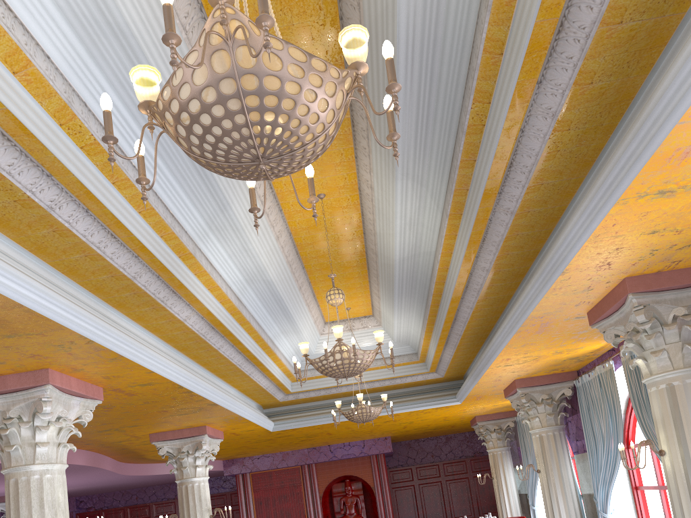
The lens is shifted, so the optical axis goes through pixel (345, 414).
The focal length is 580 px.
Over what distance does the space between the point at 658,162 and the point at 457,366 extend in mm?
7690

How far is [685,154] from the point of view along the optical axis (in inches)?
126

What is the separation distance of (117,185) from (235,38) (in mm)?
2785

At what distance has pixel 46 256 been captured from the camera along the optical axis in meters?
4.52

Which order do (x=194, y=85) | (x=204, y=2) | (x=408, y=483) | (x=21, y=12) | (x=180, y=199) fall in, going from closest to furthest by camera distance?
(x=194, y=85)
(x=21, y=12)
(x=204, y=2)
(x=180, y=199)
(x=408, y=483)

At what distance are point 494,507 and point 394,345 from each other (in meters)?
9.19

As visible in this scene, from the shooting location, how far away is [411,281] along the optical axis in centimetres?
794

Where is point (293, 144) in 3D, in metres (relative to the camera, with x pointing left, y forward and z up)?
(0.19, 2.08, 0.97)

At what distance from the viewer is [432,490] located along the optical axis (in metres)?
18.7

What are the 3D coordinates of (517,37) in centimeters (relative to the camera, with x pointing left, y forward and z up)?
(-95, 320, 209)

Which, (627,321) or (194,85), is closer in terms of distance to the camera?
(194,85)

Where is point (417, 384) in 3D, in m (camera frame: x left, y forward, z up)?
(-1.51, 12.17, 0.64)

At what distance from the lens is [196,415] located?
9.10m

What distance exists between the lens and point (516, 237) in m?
5.39

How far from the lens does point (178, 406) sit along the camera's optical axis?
8225 millimetres

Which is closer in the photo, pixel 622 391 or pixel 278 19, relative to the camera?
pixel 278 19

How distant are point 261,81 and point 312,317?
26.3 feet

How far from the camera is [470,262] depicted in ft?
20.1

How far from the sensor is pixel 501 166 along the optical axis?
4.32m

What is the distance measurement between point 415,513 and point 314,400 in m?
7.64

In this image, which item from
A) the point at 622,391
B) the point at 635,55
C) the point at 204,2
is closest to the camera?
the point at 635,55

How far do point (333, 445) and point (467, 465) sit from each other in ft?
15.5

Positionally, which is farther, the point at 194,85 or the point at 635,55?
the point at 635,55
